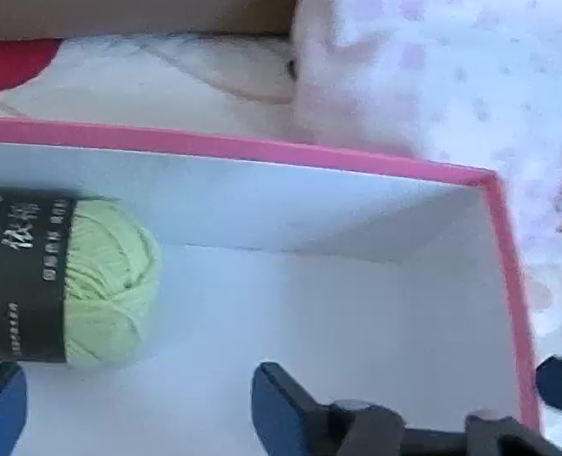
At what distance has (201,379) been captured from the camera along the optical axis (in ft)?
1.013

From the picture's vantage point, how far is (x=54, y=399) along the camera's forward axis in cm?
28.0

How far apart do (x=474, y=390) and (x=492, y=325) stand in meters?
0.033

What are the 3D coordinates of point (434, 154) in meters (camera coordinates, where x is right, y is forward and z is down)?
(0.090, 0.356, -0.041)

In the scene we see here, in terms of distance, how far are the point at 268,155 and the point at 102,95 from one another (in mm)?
147

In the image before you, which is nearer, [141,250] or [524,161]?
[141,250]

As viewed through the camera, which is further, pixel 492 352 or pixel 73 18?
pixel 73 18

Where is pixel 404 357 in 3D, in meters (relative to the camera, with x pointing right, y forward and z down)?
(0.071, 0.344, 0.071)

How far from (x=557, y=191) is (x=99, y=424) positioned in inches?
11.78

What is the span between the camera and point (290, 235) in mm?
339

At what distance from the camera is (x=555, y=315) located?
407 millimetres

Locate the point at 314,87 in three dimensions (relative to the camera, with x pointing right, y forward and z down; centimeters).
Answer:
(2.1, 34.9, -7.8)

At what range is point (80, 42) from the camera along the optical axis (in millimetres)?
375

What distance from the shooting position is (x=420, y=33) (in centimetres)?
32.2

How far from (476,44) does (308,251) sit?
14.9 cm

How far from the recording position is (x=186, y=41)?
0.395m

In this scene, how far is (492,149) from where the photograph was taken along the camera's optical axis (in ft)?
1.160

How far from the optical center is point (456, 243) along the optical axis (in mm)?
335

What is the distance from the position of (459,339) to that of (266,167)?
0.141 metres
